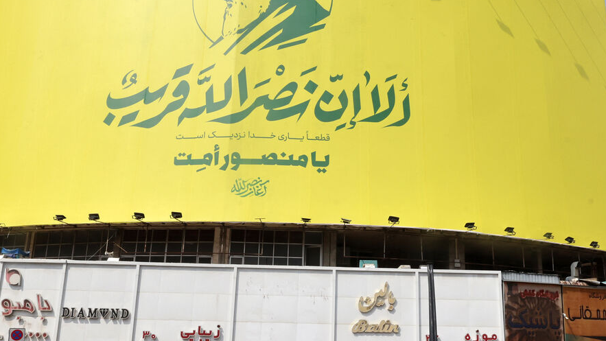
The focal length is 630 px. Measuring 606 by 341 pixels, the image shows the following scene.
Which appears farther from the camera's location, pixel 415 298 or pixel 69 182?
pixel 69 182

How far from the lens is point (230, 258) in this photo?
1074 inches

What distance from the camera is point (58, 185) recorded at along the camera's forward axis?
93.7 ft

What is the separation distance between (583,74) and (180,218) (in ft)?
74.9

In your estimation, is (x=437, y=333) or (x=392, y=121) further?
(x=392, y=121)

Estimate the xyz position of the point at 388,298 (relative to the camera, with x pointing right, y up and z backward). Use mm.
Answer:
(3183, -4761, -23558)

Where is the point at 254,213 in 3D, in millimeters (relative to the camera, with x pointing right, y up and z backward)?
(-2060, -1848, -26725)

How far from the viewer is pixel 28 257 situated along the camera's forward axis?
27956 millimetres

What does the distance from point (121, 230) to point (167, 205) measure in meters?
3.12

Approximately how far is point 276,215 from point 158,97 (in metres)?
8.10

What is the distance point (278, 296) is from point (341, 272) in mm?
2529

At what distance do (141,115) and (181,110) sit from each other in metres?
1.95

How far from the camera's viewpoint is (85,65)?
3056 cm

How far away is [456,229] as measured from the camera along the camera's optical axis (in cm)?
2790

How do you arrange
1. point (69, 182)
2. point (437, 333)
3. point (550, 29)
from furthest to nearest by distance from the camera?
1. point (550, 29)
2. point (69, 182)
3. point (437, 333)

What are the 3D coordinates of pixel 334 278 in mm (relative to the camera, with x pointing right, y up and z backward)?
(1171, -4063, -23566)

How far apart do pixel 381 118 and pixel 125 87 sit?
12120mm

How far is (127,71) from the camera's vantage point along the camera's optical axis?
2988cm

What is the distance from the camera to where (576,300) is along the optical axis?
25407mm

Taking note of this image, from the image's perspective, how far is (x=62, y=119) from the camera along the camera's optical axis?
2971cm

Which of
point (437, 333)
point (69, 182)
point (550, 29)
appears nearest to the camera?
point (437, 333)

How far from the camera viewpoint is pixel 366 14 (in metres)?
30.8

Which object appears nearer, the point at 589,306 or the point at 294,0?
the point at 589,306
